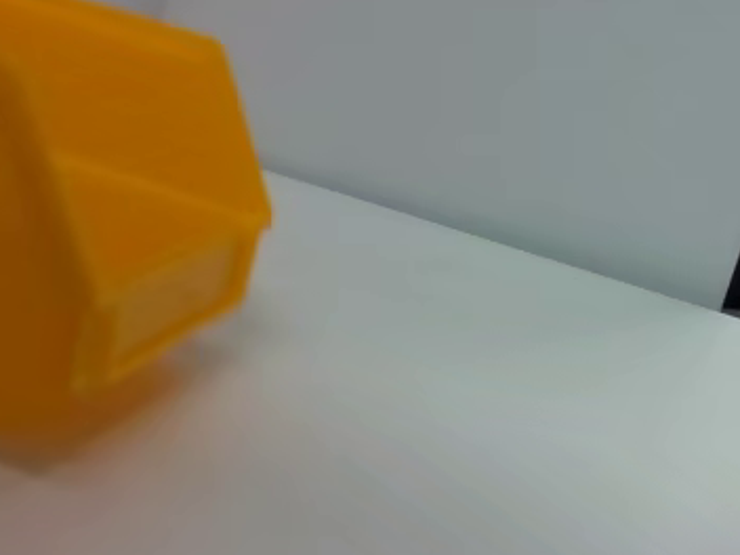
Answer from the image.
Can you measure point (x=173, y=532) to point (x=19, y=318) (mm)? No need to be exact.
77
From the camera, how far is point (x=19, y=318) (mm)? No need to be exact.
382
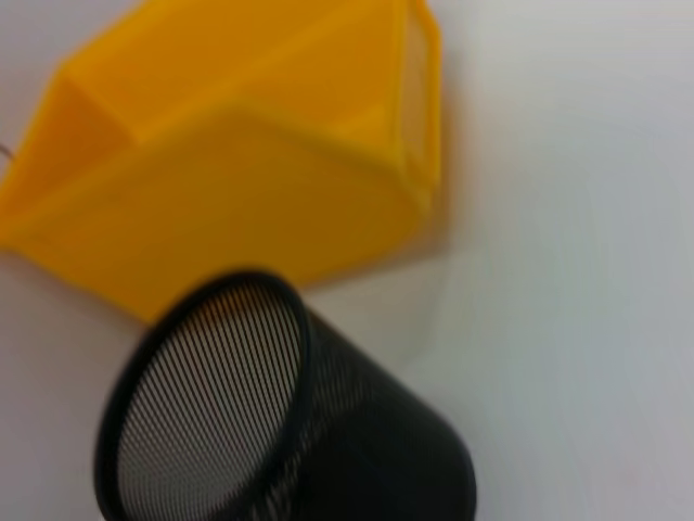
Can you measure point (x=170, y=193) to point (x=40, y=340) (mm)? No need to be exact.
128
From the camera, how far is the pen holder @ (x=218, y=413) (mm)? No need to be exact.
223
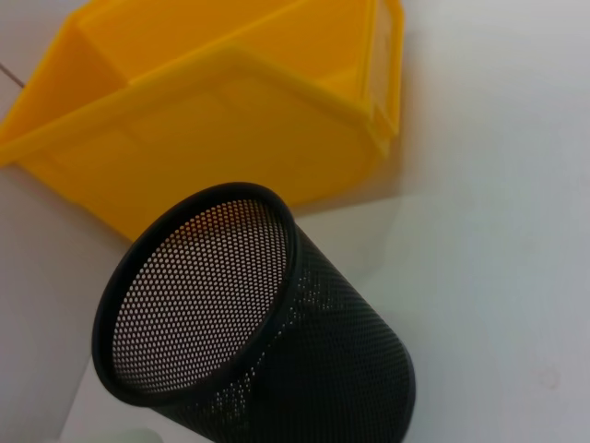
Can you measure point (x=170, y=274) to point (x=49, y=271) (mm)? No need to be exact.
162
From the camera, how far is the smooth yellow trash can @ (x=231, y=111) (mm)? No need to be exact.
267
